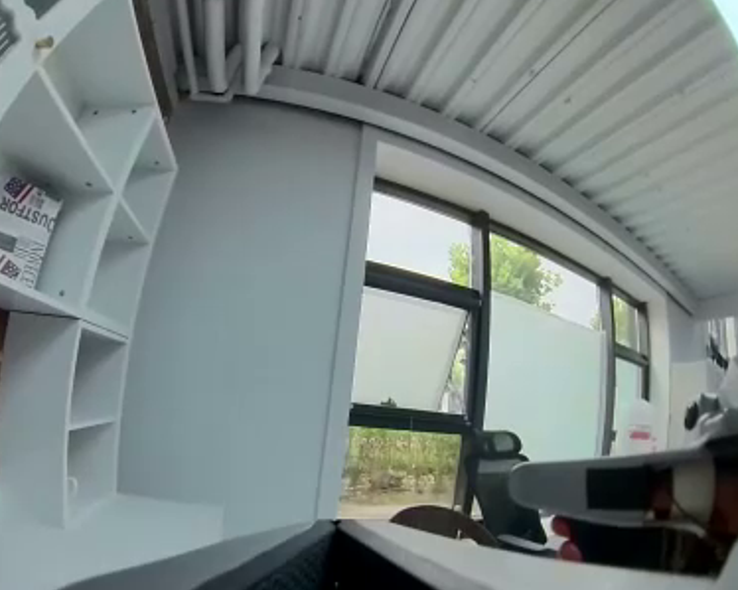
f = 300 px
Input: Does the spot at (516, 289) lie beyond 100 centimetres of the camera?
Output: Yes.
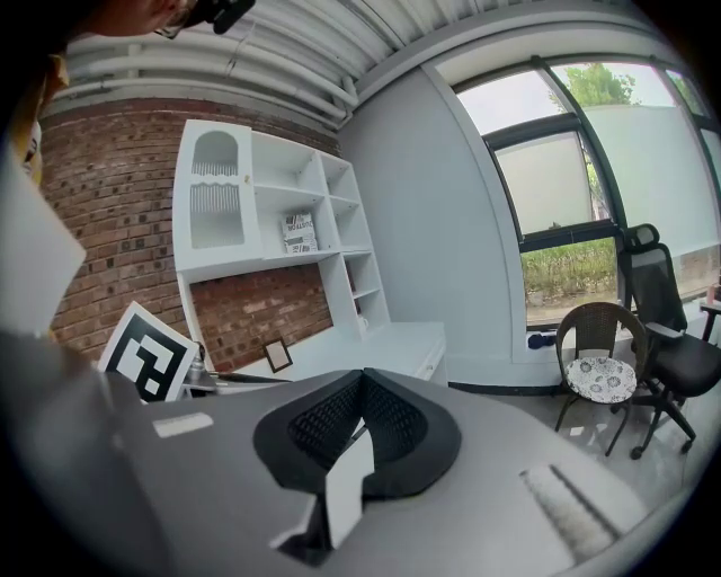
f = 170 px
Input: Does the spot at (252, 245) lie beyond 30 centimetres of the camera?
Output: Yes.
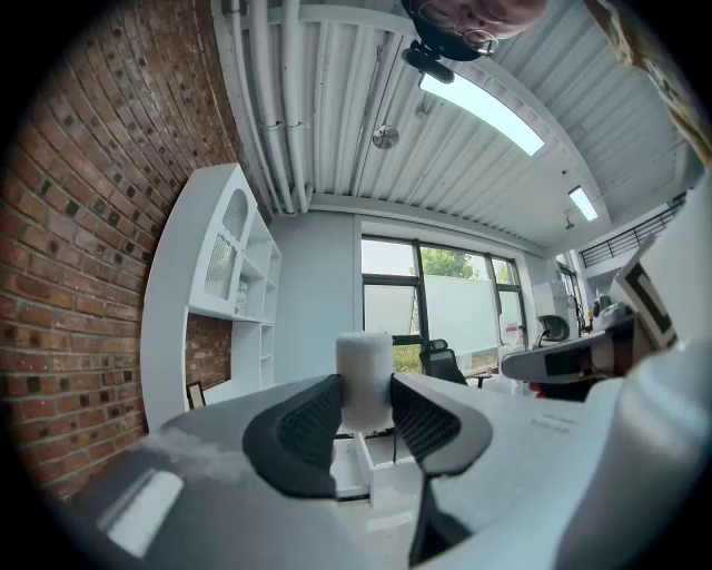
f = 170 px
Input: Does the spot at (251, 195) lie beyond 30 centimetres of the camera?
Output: Yes.
